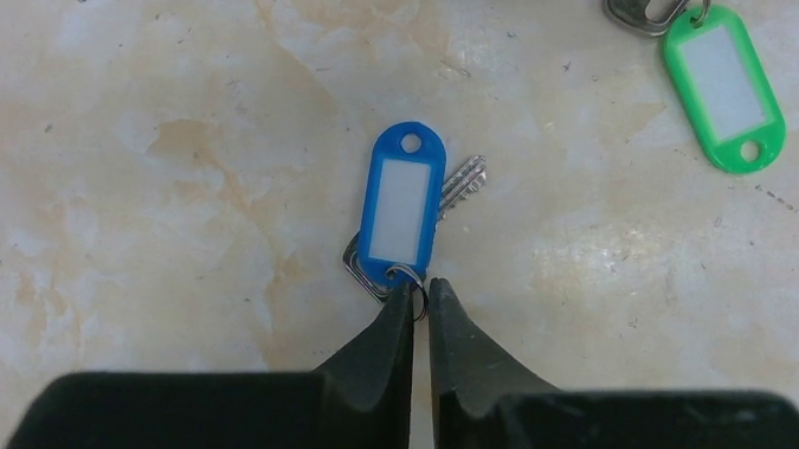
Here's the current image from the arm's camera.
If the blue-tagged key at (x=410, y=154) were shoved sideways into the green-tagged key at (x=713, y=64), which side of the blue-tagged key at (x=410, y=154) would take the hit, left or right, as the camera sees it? right
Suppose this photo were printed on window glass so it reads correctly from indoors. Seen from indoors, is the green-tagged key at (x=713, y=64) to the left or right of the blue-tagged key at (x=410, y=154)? right
